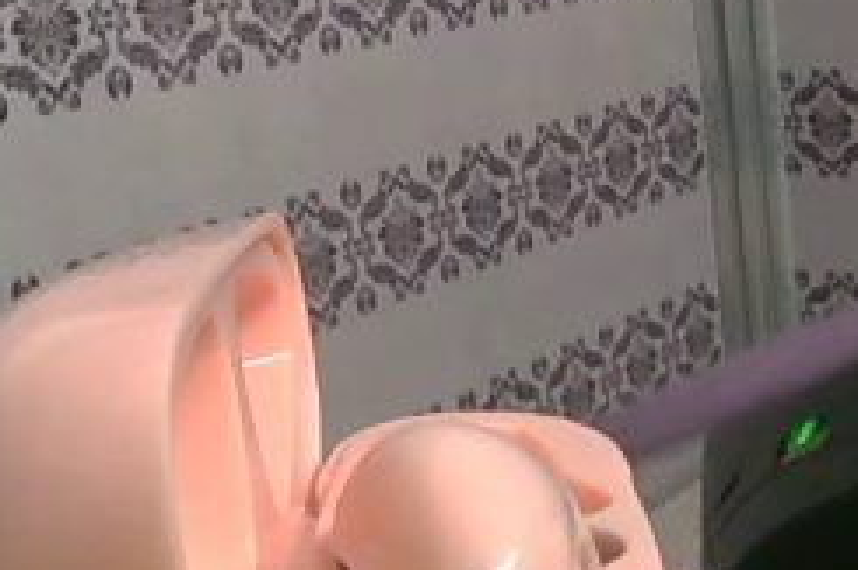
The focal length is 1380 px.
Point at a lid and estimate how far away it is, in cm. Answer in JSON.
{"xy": [127, 431], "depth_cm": 6.3}
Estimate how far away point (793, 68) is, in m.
0.877
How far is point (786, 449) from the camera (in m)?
0.202
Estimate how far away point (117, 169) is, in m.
0.604
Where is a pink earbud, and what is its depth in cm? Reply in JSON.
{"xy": [464, 543], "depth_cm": 6.4}
